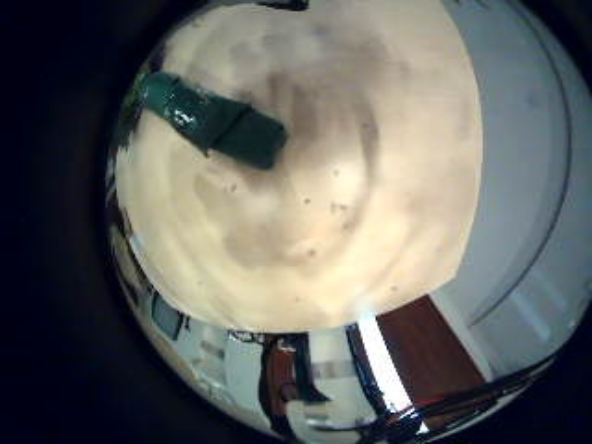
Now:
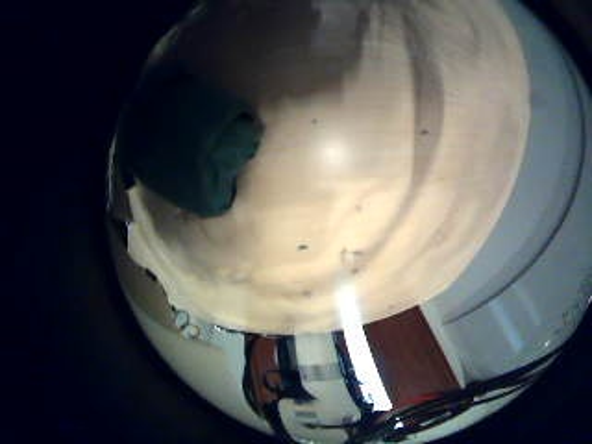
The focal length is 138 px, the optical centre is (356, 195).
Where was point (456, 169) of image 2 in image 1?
[392, 148]
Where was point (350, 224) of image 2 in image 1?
[333, 185]
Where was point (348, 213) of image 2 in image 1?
[331, 178]
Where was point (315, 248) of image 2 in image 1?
[315, 203]
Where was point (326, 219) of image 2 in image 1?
[320, 182]
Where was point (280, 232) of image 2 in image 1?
[296, 192]
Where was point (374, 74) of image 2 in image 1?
[331, 113]
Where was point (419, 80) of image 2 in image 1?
[352, 109]
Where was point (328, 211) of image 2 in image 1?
[320, 177]
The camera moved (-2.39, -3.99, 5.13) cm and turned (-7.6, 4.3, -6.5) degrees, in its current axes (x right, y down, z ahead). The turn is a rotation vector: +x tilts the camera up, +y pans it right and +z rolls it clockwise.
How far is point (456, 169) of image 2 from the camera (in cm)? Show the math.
Same point in image 1: (392, 148)
Lens distortion: too large to triangulate
Depth by eye: about 6.3 cm
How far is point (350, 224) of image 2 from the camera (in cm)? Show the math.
Same point in image 1: (333, 185)
Lens distortion: small
With the camera's turn undone = (333, 185) rotated by (7.6, -4.3, 6.5) degrees = (324, 163)
Disparity in y = 163 - 224 = -61 px
Pixels from centre = 163 - 195 = -32 px
Depth = (focal length * move down - pixels from centre * move ahead) / disparity = (138 * (-3.99) - (-32) * 5.13) / (-61) = (-550.62 - (-164.16)) / (-61) = -386.46 / (-61) = 6.3 cm
